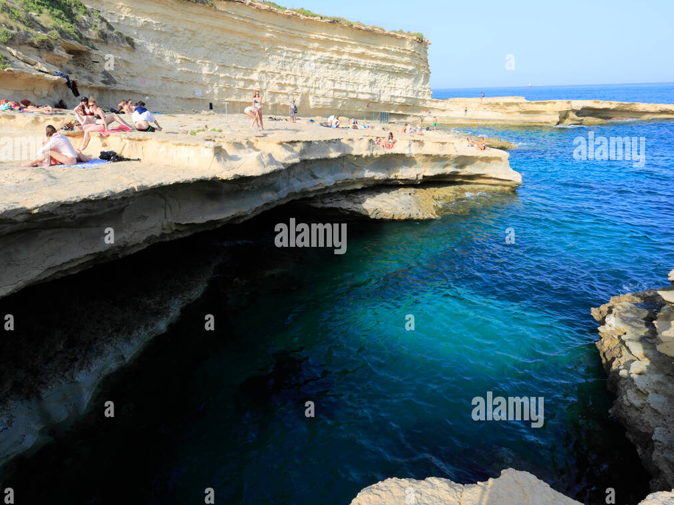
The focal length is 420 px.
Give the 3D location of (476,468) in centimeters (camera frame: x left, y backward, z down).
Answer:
(-263, -801, 411)

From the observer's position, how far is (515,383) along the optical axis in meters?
10.2

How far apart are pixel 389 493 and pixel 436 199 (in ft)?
65.8

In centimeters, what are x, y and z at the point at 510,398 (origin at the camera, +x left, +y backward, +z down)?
(-393, -972, 334)

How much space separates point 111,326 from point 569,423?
36.1 ft

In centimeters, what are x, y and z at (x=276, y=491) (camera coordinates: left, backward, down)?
(111, -742, 435)

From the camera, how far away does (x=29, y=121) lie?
44.8 ft

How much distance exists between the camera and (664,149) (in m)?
43.8

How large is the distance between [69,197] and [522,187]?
27351 mm

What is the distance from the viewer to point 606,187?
96.1 feet

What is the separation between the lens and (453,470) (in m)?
7.93

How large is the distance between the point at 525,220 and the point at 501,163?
4943 mm

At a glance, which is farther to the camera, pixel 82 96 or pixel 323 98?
pixel 323 98

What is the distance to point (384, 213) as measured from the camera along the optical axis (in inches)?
810

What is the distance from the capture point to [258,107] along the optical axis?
726 inches

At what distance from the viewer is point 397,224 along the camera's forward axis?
810 inches

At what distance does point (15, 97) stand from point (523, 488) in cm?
2294

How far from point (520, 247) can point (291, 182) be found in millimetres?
10157

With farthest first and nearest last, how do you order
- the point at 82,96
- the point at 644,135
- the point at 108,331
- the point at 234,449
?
the point at 644,135, the point at 82,96, the point at 108,331, the point at 234,449

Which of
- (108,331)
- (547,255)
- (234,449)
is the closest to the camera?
(234,449)

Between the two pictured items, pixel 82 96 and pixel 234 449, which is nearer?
pixel 234 449

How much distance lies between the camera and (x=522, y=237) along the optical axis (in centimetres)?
1962

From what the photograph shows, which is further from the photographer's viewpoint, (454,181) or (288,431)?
(454,181)
